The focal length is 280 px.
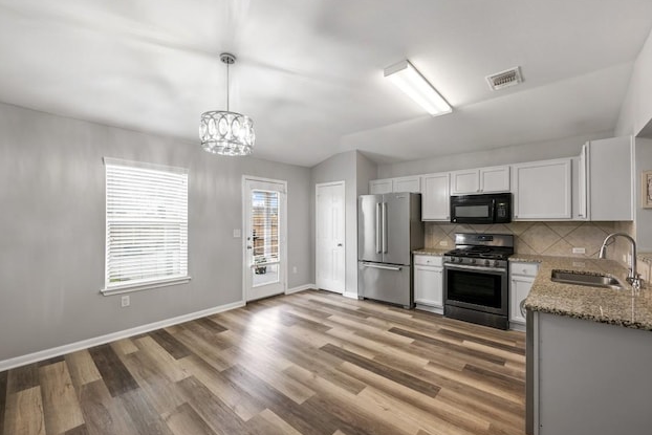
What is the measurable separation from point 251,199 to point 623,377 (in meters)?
4.38

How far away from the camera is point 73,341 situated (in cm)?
298

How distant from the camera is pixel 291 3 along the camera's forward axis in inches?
70.7

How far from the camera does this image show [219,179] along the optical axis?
4235mm

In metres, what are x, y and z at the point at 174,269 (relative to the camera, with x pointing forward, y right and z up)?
(3.82, -2.10, -0.72)

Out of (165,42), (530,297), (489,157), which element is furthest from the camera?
(489,157)

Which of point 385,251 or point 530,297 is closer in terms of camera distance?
point 530,297

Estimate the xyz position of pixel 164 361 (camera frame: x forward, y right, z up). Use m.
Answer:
(2.77, -1.63, -1.44)

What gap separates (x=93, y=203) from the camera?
3123 mm

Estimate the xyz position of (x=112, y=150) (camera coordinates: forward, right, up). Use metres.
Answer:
(3.27, -2.53, 0.80)

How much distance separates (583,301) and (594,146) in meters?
1.96

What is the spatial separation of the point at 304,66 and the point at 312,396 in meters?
2.81

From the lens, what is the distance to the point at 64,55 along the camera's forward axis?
2.22 m

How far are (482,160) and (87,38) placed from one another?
185 inches

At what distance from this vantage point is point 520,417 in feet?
6.33

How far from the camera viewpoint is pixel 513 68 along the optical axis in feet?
7.96

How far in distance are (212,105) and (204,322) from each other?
282 cm

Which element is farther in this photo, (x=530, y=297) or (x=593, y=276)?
(x=593, y=276)

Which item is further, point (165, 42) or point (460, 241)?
point (460, 241)

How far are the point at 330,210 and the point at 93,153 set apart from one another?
351 centimetres

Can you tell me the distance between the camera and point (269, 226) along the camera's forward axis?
4.94 m

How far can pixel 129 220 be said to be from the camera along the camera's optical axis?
3385 mm

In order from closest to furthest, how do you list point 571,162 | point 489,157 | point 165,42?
point 165,42, point 571,162, point 489,157
